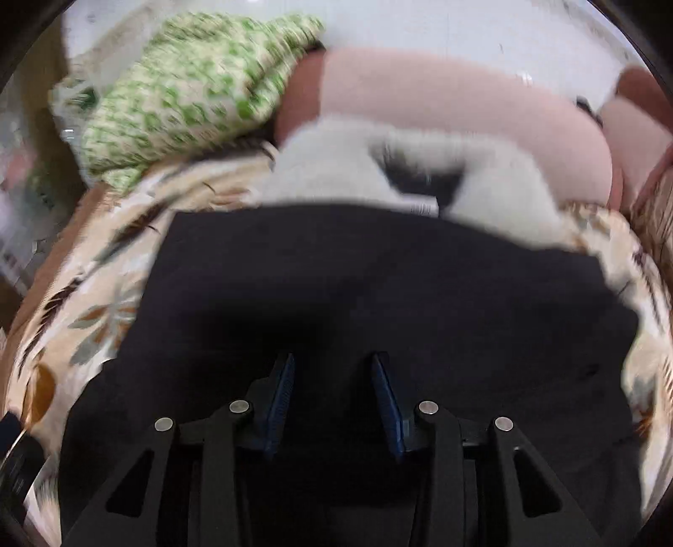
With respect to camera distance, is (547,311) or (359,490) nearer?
(359,490)

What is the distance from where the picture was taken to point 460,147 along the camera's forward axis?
24.2 cm

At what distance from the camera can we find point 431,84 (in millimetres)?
290

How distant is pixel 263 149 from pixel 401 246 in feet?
1.22

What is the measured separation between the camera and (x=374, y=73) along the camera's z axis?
0.30m

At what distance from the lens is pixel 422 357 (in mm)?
120

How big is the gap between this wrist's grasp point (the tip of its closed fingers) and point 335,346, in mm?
14

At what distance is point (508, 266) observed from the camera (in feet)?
0.49

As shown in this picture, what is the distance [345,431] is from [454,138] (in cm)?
31.8

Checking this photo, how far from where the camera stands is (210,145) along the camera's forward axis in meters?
0.38

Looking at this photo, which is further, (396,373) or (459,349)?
(459,349)

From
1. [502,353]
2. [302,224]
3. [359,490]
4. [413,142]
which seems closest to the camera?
[359,490]

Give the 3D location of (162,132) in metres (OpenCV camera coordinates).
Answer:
(-0.290, -0.271, 0.308)

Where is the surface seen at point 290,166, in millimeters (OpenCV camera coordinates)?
(-42, -124, 234)

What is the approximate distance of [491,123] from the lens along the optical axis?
0.29 meters

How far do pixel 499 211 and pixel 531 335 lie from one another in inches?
4.64

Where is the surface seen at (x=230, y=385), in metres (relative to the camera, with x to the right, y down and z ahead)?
(-0.049, 0.046, 0.112)

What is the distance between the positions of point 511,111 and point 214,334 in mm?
510

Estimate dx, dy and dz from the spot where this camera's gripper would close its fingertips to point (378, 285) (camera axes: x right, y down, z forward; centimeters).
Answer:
(2.3, -3.9, 0.6)

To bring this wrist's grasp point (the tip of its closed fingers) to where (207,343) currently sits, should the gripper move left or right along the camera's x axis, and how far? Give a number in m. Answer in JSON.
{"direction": "left", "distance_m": 0.067}

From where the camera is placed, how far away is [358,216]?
16.3cm

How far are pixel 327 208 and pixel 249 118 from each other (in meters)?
0.26

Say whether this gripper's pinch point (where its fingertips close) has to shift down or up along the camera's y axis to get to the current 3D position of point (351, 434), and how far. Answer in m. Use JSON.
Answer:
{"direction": "down", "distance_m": 0.026}

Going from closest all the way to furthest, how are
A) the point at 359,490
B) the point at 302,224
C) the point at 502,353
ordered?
1. the point at 359,490
2. the point at 502,353
3. the point at 302,224

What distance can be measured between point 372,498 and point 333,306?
3.77 inches

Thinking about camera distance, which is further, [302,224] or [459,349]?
[302,224]

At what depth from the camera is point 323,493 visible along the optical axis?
8.7 centimetres
